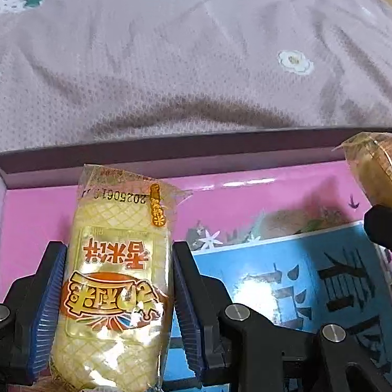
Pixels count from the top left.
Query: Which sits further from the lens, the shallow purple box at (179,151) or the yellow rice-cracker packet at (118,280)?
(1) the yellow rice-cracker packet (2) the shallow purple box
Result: 2
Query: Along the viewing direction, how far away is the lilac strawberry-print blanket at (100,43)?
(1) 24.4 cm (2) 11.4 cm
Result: 1
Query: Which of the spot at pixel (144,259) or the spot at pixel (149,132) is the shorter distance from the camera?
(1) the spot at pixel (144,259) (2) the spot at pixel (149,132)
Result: 1
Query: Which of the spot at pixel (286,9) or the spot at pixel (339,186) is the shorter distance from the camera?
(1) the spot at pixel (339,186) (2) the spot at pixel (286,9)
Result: 1
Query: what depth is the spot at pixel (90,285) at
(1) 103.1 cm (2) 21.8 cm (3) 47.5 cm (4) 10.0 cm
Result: 4
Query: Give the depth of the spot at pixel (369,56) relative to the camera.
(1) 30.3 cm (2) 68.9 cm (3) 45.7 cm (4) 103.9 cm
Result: 1
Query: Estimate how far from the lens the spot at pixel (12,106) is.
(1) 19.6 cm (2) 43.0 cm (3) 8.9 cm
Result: 1
